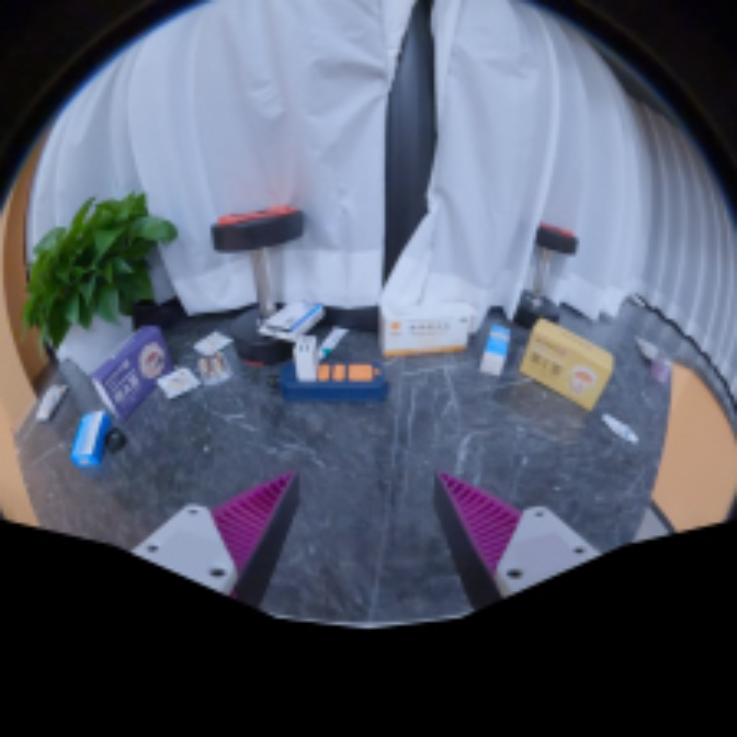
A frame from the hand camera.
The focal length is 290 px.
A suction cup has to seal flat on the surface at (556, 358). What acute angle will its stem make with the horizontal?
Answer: Approximately 1°.
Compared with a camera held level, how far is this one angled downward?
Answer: Approximately 37°.
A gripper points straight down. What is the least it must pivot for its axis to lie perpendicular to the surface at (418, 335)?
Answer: Approximately 89°.
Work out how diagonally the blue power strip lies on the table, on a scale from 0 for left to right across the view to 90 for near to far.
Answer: Approximately 2°.
